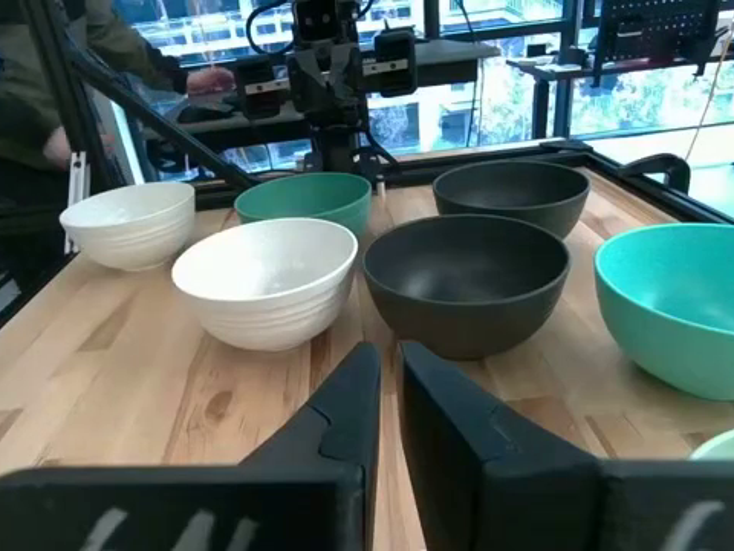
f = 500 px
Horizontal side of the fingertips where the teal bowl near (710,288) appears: right
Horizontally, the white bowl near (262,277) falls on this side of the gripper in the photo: left
